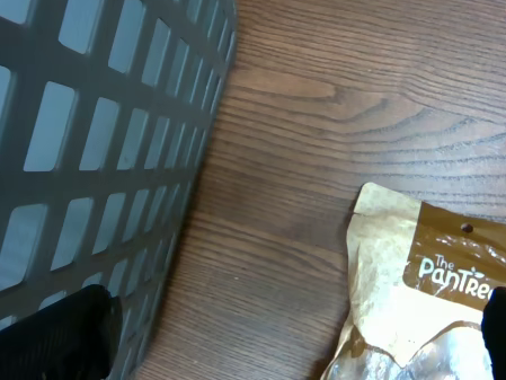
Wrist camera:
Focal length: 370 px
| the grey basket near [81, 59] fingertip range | 9.9 centimetres |
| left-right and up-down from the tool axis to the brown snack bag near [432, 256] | right by 9.5 centimetres, down by 8.1 centimetres |
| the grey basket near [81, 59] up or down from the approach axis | up |
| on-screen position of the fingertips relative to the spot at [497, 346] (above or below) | above |
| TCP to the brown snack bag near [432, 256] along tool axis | 12.4 centimetres |
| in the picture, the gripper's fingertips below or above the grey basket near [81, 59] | below |
